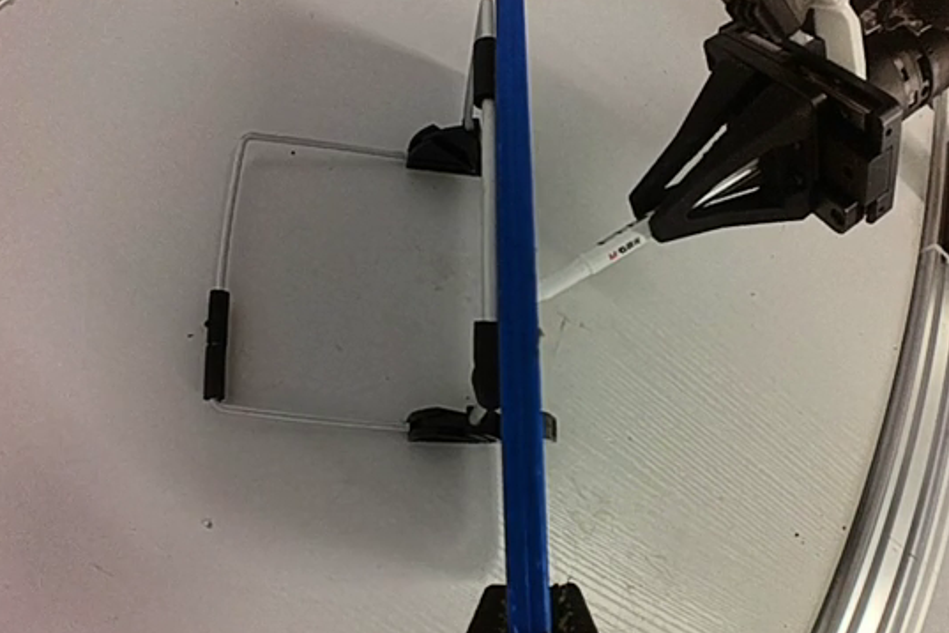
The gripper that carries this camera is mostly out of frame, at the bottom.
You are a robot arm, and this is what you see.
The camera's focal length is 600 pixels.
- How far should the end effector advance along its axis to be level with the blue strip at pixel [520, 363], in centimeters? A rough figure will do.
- 1 cm
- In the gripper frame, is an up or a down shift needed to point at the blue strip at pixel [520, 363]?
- up
